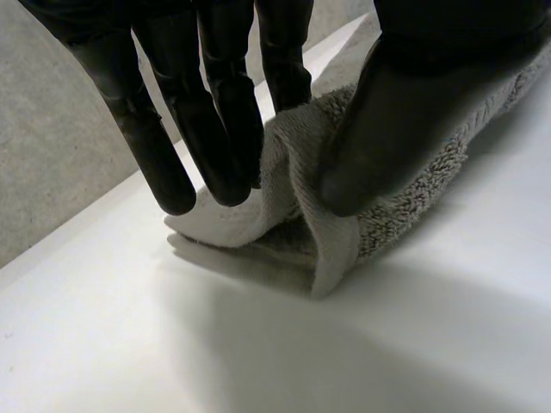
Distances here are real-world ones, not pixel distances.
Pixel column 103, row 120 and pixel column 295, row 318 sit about 54.5 cm from each other.
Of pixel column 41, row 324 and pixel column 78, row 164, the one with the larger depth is pixel column 78, row 164.
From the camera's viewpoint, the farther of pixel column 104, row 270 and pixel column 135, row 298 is pixel column 104, row 270.
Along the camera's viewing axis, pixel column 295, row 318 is 17.5 cm out.
